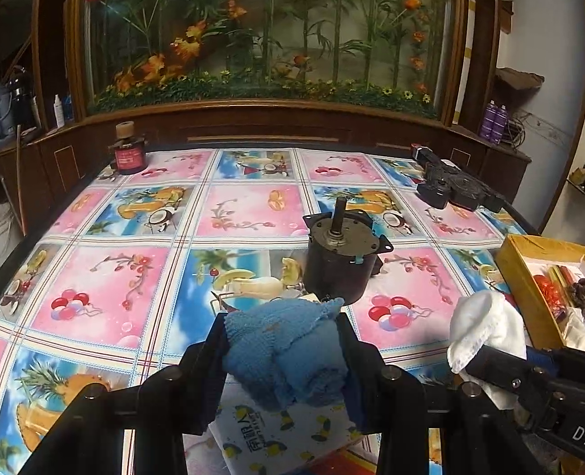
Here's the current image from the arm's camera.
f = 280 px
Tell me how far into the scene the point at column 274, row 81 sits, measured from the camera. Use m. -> 1.070
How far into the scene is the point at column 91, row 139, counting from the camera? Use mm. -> 985
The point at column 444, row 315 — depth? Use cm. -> 22.5
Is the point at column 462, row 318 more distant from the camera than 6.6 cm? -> Yes
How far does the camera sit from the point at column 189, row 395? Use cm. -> 6.6
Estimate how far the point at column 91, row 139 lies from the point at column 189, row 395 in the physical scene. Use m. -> 1.378
